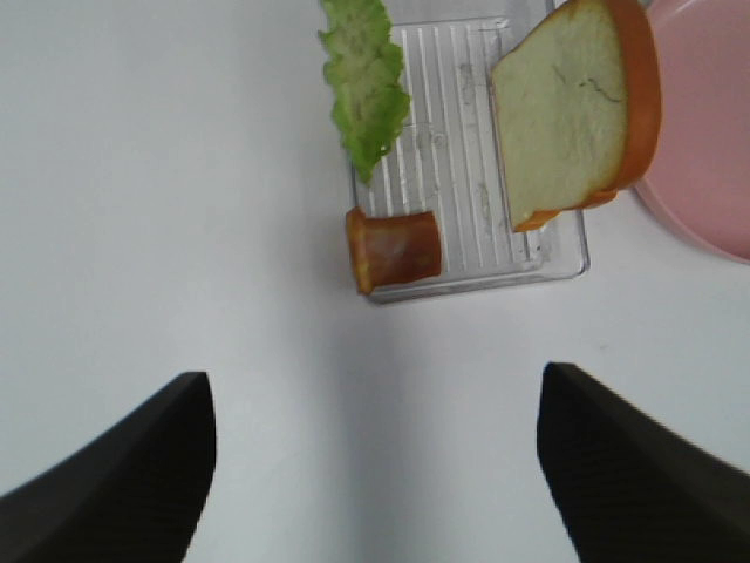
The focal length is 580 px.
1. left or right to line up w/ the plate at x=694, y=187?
right
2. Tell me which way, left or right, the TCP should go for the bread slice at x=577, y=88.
right
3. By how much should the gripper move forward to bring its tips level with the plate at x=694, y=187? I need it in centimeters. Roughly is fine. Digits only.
28
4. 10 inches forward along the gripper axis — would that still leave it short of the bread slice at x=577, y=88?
no
